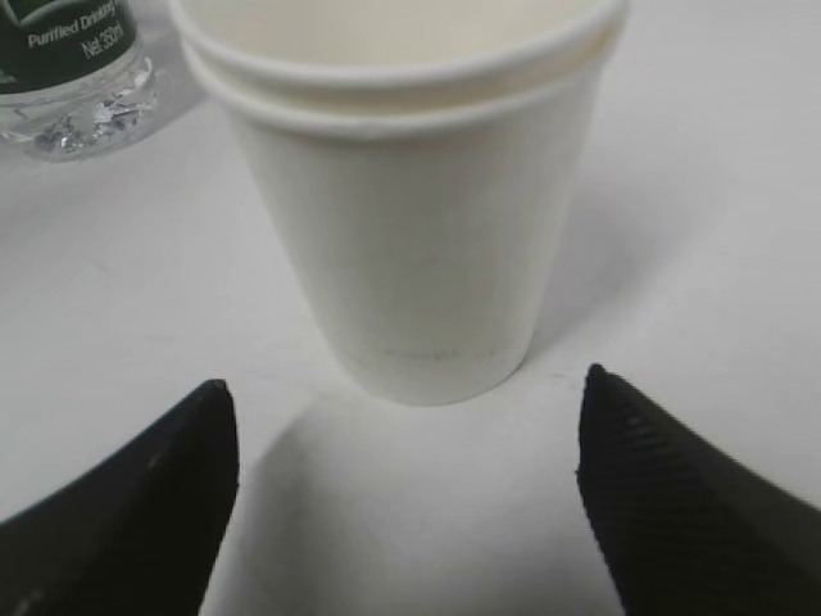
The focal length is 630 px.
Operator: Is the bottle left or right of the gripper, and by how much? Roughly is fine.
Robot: 109 mm left.
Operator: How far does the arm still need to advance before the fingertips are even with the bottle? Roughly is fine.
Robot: 126 mm.
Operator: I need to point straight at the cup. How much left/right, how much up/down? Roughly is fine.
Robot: 1 mm right, then 59 mm up.
